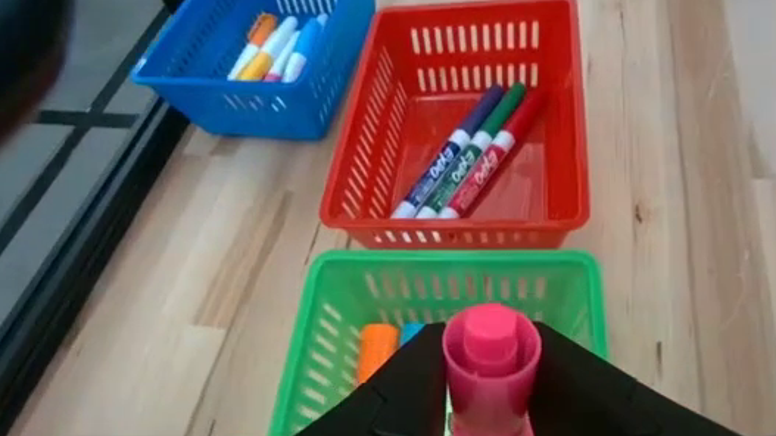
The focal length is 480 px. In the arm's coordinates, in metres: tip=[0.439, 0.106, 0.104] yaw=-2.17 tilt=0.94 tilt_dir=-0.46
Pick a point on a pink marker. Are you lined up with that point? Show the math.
Pink marker: pixel (489, 364)
Going straight down, the gripper lands at: (488, 347)
Offset right in the image ≈ 0.002 m
Offset up in the image ≈ -0.011 m
Image right, in the arm's axes = (cos(yaw), sin(yaw)) = (cos(-2.17), sin(-2.17)) = (-0.564, -0.826)
Image up, in the arm's axes = (-sin(yaw), cos(yaw)) = (0.826, -0.564)
Move = offset right · image right + offset up · image up = 0.002 · (-0.564, -0.826) + (-0.011) · (0.826, -0.564) = (-0.010, 0.005) m
Target = tip + move = (0.439, 0.106) + (-0.010, 0.005) = (0.429, 0.111) m
Length of the move = √((-0.010)² + 0.005²) = 0.011 m
Lined up (within 0.02 m)? 0.011 < 0.02, so yes
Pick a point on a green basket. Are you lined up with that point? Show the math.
Green basket: pixel (340, 310)
Going straight down, the gripper lands at: (488, 347)
Offset right in the image ≈ -0.069 m
Offset up in the image ≈ 0.051 m
Image right, in the arm's axes = (cos(yaw), sin(yaw)) = (cos(-2.17), sin(-2.17)) = (-0.564, -0.826)
Image up, in the arm's axes = (-sin(yaw), cos(yaw)) = (0.826, -0.564)
Move = offset right · image right + offset up · image up = -0.069 · (-0.564, -0.826) + 0.051 · (0.826, -0.564) = (0.081, 0.028) m
Target = tip + move = (0.439, 0.106) + (0.081, 0.028) = (0.520, 0.134) m
Length of the move = √(0.081² + 0.028²) = 0.086 m
Lined up (within 0.02 m)? 0.086 ≥ 0.02, so no
